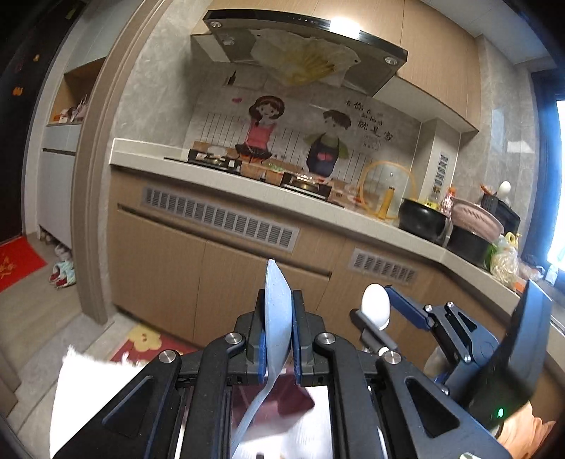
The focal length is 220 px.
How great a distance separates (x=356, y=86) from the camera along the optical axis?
97.4 cm

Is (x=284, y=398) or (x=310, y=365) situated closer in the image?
(x=310, y=365)

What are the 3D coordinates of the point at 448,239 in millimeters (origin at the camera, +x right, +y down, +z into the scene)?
(734, -4, 751)

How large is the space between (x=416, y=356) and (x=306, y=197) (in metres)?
0.753

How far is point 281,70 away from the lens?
2.943 feet

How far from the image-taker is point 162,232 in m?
0.725

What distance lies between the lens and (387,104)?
1.029 meters

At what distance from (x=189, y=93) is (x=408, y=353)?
1726 millimetres

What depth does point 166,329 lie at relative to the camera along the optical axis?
872 millimetres

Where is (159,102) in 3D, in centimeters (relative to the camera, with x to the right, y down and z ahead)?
(-59.2, -66.9, 77.1)

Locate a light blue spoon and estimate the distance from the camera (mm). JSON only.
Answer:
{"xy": [275, 311], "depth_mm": 94}

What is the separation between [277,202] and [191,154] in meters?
0.509

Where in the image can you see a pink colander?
(477, 222)

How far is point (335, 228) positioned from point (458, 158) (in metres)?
0.987

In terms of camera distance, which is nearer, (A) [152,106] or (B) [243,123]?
(A) [152,106]

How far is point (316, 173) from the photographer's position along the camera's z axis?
1186 mm

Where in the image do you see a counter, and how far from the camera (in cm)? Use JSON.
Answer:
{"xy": [318, 212], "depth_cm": 64.5}

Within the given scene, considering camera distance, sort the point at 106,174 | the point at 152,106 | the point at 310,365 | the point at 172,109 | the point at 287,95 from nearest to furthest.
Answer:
the point at 310,365
the point at 106,174
the point at 152,106
the point at 172,109
the point at 287,95

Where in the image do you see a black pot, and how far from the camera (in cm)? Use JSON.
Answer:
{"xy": [422, 219], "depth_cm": 71.1}

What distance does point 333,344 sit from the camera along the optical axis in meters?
0.074

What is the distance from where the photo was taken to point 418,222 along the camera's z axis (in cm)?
72.7
